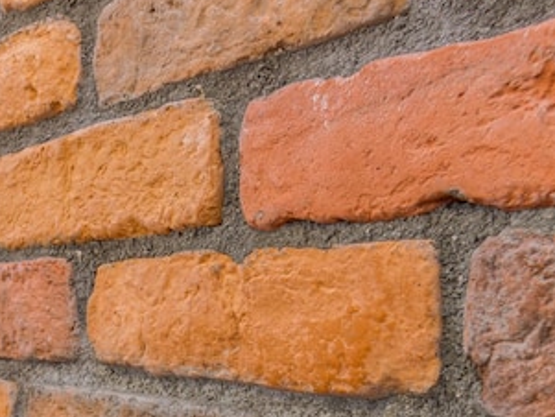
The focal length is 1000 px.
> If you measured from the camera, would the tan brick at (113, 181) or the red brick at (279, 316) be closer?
Of the tan brick at (113, 181) and the red brick at (279, 316), the lower depth value goes to the red brick.
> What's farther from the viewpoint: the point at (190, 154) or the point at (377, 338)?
Of the point at (190, 154) and the point at (377, 338), the one farther from the camera is the point at (190, 154).
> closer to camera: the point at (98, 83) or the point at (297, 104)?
In the comparison between the point at (98, 83) and the point at (297, 104), the closer to the camera is the point at (297, 104).
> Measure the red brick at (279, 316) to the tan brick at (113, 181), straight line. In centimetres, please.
As the crow flies, the red brick at (279, 316) to the tan brick at (113, 181) is 14.3 centimeters.
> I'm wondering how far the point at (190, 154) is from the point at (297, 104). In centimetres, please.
As the crow flies, the point at (297, 104) to the point at (190, 154) is 7.0 centimeters.
